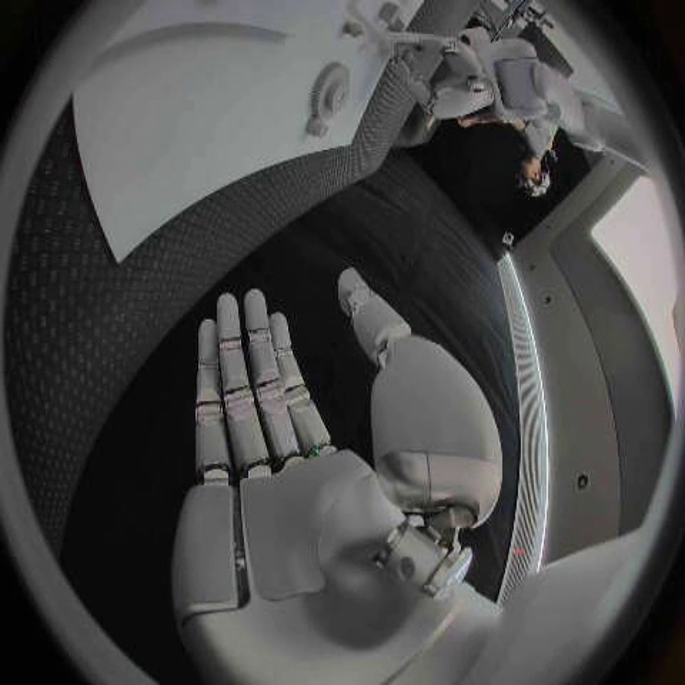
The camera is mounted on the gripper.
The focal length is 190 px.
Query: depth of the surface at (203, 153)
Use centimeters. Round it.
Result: 10 cm
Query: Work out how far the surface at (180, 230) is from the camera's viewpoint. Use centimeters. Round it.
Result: 13 cm
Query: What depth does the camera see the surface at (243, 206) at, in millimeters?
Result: 191 mm
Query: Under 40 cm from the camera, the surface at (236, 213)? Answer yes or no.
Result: yes
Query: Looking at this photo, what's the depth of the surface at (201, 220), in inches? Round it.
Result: 6 in
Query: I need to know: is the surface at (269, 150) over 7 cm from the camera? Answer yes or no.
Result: yes
